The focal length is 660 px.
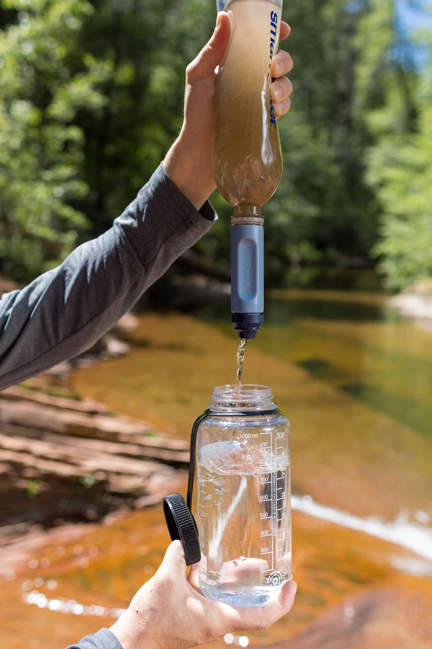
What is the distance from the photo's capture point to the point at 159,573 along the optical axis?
1.37m

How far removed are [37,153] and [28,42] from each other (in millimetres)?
2156

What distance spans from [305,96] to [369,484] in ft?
108

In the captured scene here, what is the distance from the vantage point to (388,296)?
83.3ft

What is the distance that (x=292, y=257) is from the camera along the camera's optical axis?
3236 cm

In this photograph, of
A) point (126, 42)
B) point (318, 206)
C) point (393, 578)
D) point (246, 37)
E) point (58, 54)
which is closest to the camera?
point (246, 37)

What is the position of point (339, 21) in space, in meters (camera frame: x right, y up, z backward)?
(7.46, 18.35, -39.43)

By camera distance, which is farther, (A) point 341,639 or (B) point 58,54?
(B) point 58,54

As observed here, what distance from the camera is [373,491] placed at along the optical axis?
22.7 ft

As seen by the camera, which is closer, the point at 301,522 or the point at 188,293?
the point at 301,522

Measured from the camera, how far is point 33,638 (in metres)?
3.96

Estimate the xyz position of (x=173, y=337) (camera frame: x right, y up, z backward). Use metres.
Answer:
(-0.91, -0.26, -13.98)

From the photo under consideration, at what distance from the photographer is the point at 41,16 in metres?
13.1

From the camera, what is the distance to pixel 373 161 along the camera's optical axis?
3137 centimetres

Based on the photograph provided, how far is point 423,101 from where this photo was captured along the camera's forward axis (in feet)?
96.3

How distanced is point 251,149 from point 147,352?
10.9 metres

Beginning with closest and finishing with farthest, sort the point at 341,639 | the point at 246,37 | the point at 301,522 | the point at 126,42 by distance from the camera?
the point at 246,37 → the point at 341,639 → the point at 301,522 → the point at 126,42

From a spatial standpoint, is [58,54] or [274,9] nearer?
[274,9]

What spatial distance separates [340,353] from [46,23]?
8.76 m

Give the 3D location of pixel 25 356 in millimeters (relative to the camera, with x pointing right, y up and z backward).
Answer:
(-491, -82, -1704)

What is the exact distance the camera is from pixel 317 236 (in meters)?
36.5

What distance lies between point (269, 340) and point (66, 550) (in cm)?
985

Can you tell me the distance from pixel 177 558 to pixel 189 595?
80 millimetres
